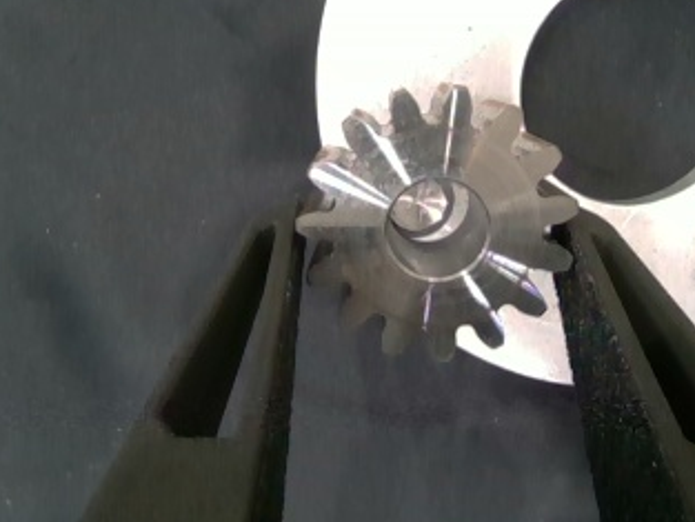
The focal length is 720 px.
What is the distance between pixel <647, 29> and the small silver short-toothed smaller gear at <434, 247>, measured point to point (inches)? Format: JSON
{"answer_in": 3.5}
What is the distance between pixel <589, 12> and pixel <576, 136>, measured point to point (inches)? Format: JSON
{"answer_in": 1.1}
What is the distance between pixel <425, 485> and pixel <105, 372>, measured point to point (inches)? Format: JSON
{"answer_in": 3.4}
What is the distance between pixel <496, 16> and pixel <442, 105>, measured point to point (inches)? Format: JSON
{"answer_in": 2.2}
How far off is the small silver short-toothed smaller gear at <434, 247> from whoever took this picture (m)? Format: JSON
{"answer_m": 0.112}
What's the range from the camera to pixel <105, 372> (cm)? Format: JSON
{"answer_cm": 17.7}
